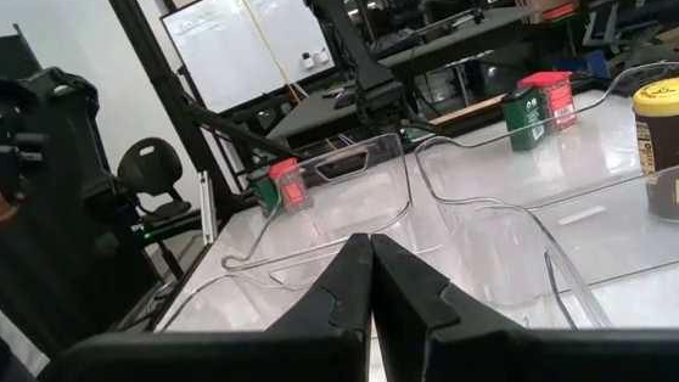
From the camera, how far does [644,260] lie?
0.306 metres

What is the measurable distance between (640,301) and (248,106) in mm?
1531

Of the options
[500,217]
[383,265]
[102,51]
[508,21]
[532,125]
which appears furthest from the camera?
[102,51]

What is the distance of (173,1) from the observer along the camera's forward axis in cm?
156.8

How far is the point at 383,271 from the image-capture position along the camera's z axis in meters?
0.084

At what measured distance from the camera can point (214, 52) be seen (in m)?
1.569

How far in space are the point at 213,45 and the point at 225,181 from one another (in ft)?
3.386

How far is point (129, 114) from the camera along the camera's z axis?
2261mm

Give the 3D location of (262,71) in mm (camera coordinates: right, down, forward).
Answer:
(-315, -487, 1577)

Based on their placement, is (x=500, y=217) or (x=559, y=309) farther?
(x=500, y=217)

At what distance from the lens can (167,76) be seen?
26.69 inches

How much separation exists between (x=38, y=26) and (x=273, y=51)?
1.454 m

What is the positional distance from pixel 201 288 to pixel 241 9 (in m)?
1.344

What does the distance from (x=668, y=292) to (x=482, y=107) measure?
51.2 cm

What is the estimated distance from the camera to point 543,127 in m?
0.565

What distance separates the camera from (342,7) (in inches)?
28.51

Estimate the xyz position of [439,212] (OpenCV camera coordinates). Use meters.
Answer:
(0.122, 0.026, 0.480)

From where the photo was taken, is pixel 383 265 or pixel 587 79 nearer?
pixel 383 265

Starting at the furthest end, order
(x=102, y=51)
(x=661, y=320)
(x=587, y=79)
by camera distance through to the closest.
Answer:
(x=102, y=51) → (x=587, y=79) → (x=661, y=320)

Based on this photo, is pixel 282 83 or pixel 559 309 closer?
pixel 559 309

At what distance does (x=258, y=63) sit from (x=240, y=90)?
13.4 cm

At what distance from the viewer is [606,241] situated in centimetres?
34.0

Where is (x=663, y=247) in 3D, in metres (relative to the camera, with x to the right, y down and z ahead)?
(0.254, 0.044, 0.310)
